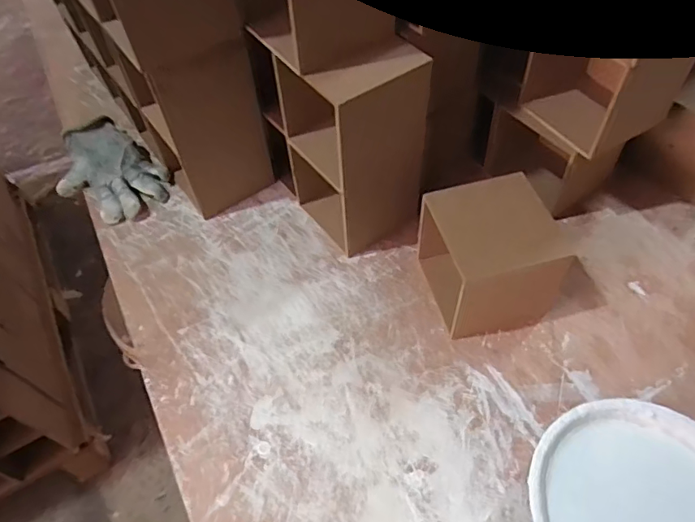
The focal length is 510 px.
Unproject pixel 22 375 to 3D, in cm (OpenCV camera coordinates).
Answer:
(-62.3, 21.9, 97.7)

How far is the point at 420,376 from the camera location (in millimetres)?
518

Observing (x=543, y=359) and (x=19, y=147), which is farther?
(x=19, y=147)

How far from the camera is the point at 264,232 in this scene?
0.643 meters

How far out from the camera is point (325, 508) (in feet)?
1.472

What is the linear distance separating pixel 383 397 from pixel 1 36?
2586 mm

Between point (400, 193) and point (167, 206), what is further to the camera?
point (167, 206)

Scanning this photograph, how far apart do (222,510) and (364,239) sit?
31.9 cm

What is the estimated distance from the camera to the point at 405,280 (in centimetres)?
58.7

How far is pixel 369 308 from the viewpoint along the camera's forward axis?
1.865ft

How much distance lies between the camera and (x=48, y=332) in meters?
1.234

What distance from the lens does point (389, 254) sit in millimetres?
613

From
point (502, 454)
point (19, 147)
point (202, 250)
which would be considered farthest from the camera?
point (19, 147)

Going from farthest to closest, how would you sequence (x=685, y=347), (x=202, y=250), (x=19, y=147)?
(x=19, y=147) → (x=202, y=250) → (x=685, y=347)

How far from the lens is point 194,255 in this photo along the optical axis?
0.628 metres

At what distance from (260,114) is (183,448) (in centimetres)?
37.7

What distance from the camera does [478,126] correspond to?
63.9cm

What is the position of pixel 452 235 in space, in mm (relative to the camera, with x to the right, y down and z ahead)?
(100, -24, 484)

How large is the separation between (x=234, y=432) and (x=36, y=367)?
0.741 m

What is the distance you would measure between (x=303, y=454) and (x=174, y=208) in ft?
1.215

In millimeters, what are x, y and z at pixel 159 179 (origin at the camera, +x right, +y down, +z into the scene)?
(-253, -110, 686)

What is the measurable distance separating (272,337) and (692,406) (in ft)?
1.364
